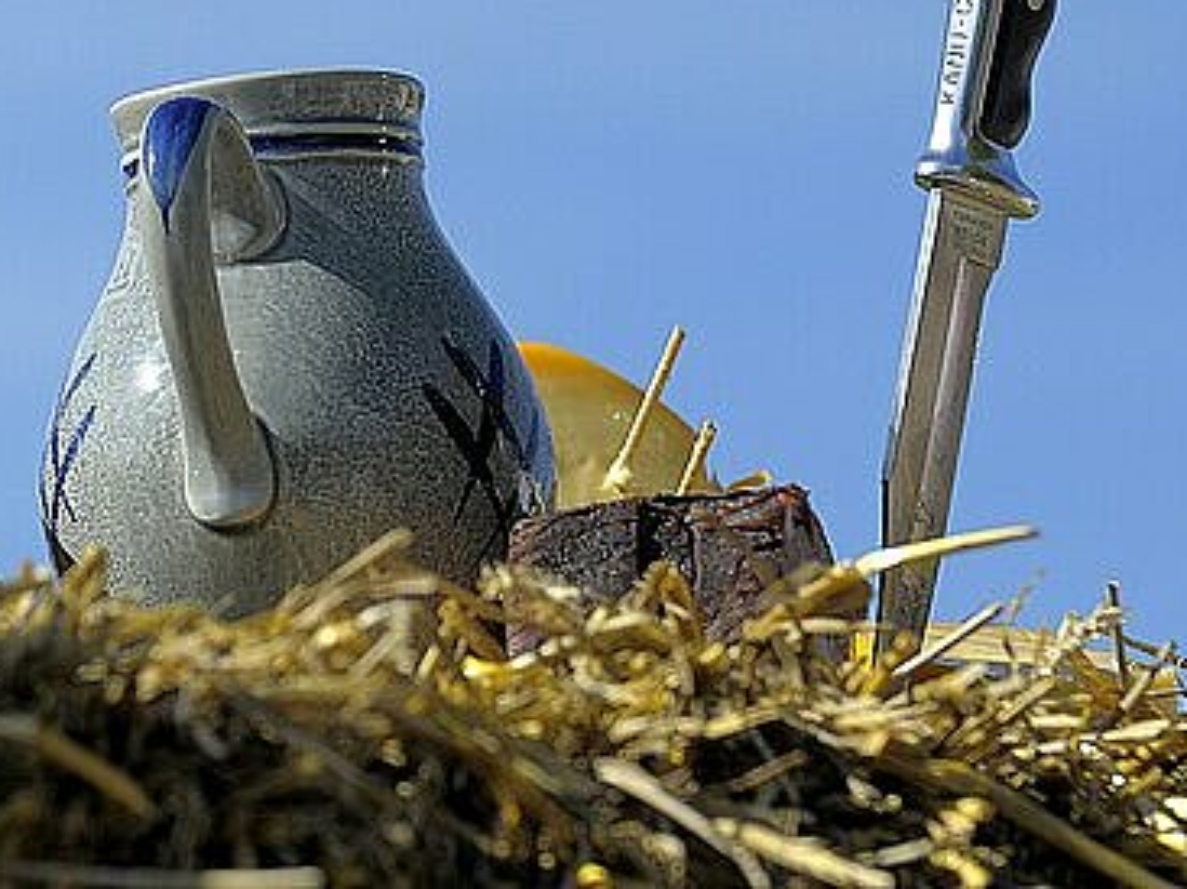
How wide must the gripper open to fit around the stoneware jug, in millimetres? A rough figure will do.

159

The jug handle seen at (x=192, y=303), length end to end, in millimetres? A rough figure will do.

123

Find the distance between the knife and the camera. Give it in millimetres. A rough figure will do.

1168

